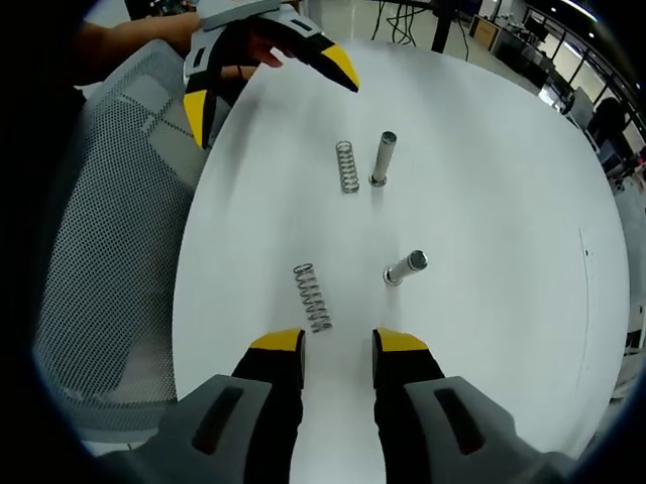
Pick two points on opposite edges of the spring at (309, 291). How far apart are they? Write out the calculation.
Real size ~ 5.3 cm
Endpoints: (301, 264), (322, 329)
Apparent size = sqrt((322 - 301)**2 + (329 - 264)**2) = 68 px
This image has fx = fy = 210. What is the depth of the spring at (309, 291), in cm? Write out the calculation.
Distance = focal length * real size / apparent size = 210 * 5.3 / 68 = 16.4 cm
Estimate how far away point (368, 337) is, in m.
0.147
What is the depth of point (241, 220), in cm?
18.3
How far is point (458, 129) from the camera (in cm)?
21.9
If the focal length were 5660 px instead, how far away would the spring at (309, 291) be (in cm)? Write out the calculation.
Distance = focal length * real size / apparent size = 5660 * 5.3 / 68 = 441.1 cm
